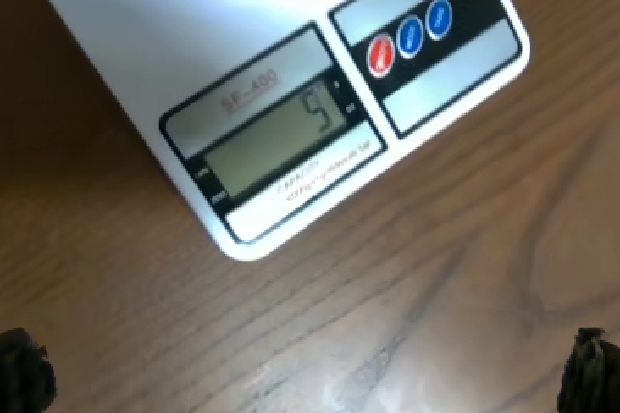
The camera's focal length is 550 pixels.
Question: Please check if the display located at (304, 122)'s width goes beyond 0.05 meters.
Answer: no

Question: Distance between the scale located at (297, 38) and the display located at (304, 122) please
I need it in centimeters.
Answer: roughly 3.1 centimeters

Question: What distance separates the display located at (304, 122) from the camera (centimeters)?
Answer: roughly 20.3 centimeters

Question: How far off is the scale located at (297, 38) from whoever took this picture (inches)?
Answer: roughly 7.8 inches

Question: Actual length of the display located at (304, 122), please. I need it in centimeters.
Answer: roughly 5.1 centimeters

